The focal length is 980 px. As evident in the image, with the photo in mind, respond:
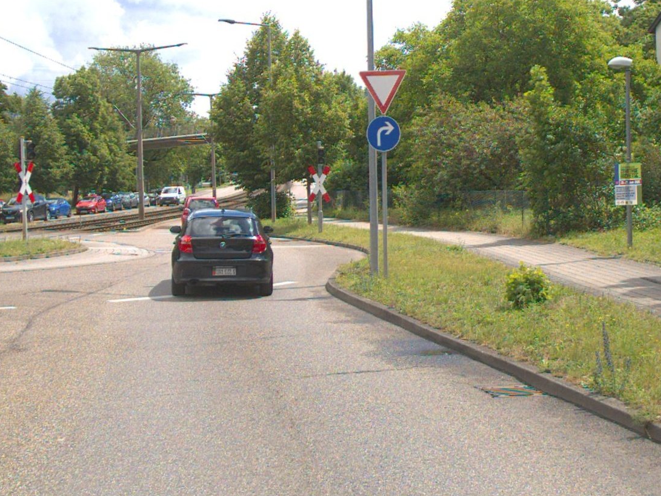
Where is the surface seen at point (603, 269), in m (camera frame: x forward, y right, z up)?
(17.87, 5.01, -0.37)

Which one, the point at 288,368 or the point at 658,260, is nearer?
the point at 288,368

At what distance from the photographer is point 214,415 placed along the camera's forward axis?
24.3ft

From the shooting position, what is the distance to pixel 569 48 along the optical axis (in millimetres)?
42129

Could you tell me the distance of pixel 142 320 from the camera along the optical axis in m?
13.7

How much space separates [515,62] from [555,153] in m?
16.6

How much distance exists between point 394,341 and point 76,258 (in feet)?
52.4

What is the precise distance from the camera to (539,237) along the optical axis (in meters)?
26.8

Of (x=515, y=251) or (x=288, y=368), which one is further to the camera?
(x=515, y=251)

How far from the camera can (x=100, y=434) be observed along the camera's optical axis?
680 centimetres

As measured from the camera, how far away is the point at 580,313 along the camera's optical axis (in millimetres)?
11134

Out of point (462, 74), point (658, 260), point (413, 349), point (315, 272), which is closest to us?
point (413, 349)

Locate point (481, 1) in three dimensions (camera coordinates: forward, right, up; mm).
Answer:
(41444, 6491, 10071)

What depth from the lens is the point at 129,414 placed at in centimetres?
752

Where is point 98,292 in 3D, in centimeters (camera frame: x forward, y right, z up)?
(1730, -407, -74)

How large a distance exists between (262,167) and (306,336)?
117 feet

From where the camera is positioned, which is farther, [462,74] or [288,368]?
[462,74]

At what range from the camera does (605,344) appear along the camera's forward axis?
9104mm

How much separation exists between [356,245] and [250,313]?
16.2 metres

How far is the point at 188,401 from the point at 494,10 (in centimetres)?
3616

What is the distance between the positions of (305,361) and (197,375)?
1.25m

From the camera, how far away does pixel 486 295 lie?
13.8 metres

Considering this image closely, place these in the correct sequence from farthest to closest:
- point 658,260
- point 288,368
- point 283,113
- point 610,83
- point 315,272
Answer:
point 610,83, point 283,113, point 315,272, point 658,260, point 288,368
